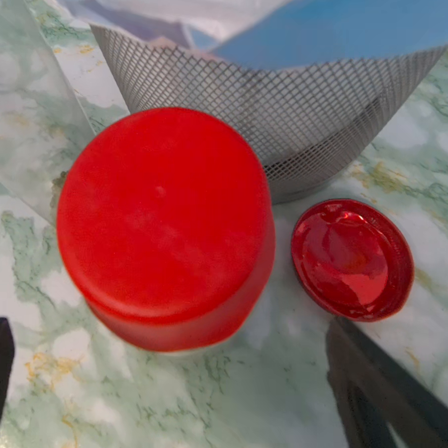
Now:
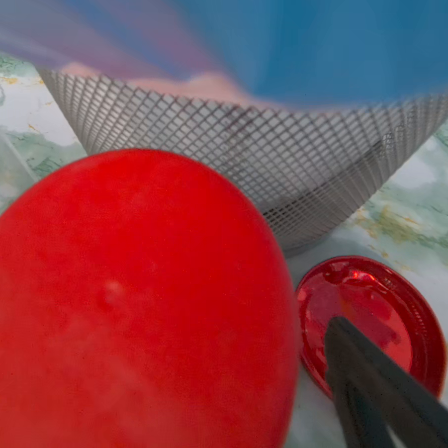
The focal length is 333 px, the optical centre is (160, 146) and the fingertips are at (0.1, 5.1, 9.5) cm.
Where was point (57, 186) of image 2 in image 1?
[118, 131]
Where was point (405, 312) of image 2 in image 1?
[386, 244]
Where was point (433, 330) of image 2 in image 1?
[406, 258]
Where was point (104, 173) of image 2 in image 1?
[147, 123]
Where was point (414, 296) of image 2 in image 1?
[394, 232]
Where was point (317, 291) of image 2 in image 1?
[314, 227]
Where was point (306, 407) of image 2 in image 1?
[298, 311]
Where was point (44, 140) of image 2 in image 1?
[86, 102]
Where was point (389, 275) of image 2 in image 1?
[374, 215]
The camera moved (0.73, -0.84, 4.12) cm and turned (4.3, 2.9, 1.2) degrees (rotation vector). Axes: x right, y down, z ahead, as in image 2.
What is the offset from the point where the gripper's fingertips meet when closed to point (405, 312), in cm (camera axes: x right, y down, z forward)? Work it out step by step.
Same point in image 1: (386, 244)
Lens distortion: small
Without the rotation = (386, 244) rotated by (-4.3, -2.9, -1.2) degrees = (369, 263)
Disparity in y = 263 - 312 = -49 px
Pixels from centre = 263 - 146 = 117 px
Depth = (focal length * move down - pixels from centre * move ahead) / disparity = (333 * (-0.84) - 117 * 4.12) / (-49) = (-279.72 - 482.04) / (-49) = -761.76 / (-49) = 15.5 cm
Right of the camera ≈ 11.4 cm
Down from the camera ≈ 7.3 cm
Offset = (right, down, depth) - fingertips = (11.4, 7.3, 15.5) - (0.1, 5.1, 9.5) = (11.3, 2.2, 6.0) cm
If I closed now, would that point be between the fingertips? no
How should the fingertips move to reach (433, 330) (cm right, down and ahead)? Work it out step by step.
Same point in image 1: (406, 258)
Lens distortion: small
Without the rotation = (406, 258) rotated by (-4.3, -2.9, -1.2) degrees = (390, 277)
Disparity in y = 277 - 330 = -53 px
Pixels from centre = 277 - 146 = 131 px
Depth = (focal length * move down - pixels from centre * move ahead) / disparity = (333 * (-0.84) - 131 * 4.12) / (-53) = (-279.72 - 539.72) / (-53) = -819.44 / (-53) = 15.5 cm
Right of the camera ≈ 12.7 cm
Down from the camera ≈ 8.1 cm
Offset = (right, down, depth) - fingertips = (12.7, 8.1, 15.5) - (0.1, 5.1, 9.5) = (12.6, 3.0, 6.0) cm
If I closed now, would that point be between the fingertips? no
